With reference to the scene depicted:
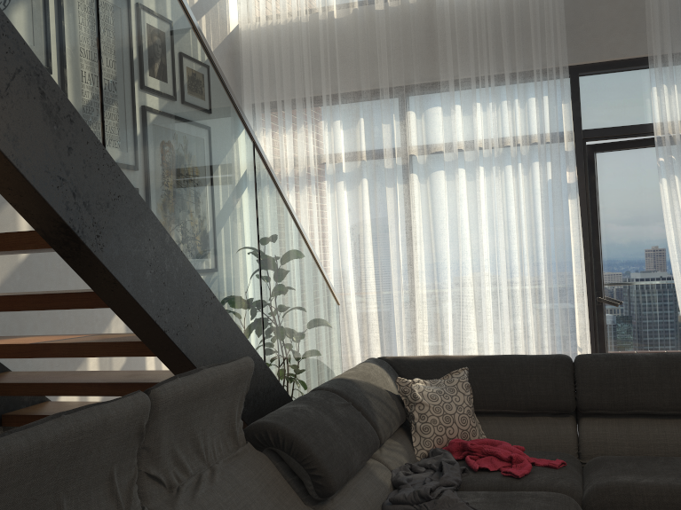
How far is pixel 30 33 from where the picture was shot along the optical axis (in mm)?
1814

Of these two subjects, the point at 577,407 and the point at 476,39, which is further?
the point at 476,39

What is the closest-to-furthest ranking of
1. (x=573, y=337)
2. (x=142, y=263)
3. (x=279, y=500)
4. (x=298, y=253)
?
(x=142, y=263)
(x=279, y=500)
(x=298, y=253)
(x=573, y=337)

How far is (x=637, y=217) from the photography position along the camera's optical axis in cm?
545

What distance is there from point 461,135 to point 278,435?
11.3 ft

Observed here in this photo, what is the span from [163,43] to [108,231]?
73 cm

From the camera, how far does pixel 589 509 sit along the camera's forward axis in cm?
286

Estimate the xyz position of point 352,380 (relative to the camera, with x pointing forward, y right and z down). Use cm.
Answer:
(336, 5, 54)

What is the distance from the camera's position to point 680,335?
17.5 feet

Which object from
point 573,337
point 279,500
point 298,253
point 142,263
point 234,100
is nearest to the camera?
point 142,263

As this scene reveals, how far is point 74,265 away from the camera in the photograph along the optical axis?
1998 millimetres

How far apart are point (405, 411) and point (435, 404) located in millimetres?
138

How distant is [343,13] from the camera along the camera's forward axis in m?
5.51

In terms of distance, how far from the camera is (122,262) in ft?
6.77

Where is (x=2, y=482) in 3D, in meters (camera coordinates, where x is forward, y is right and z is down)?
(1.39, -0.60, 0.41)

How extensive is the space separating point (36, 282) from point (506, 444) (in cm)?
219

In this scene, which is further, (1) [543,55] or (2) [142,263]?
(1) [543,55]

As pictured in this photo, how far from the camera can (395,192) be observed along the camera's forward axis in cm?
545

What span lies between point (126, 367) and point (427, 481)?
1.97 metres

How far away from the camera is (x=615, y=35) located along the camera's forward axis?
5.22 metres

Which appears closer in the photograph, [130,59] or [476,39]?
[130,59]

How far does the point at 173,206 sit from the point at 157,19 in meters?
0.58

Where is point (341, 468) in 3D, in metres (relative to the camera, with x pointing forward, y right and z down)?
(2.57, 0.00, 0.70)
